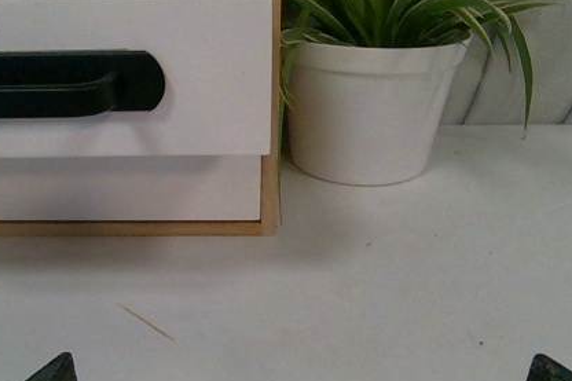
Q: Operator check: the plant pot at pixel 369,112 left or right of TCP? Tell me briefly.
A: Right, judging by the image.
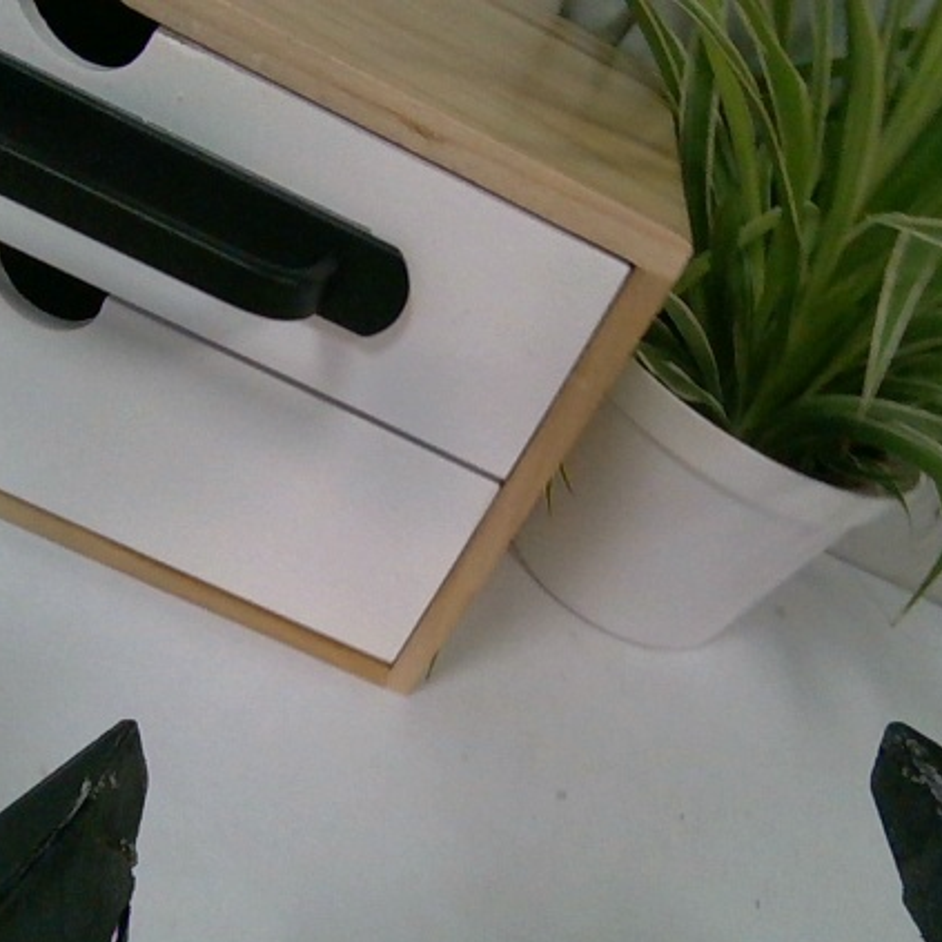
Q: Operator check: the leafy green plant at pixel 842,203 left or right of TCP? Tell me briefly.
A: Right, judging by the image.
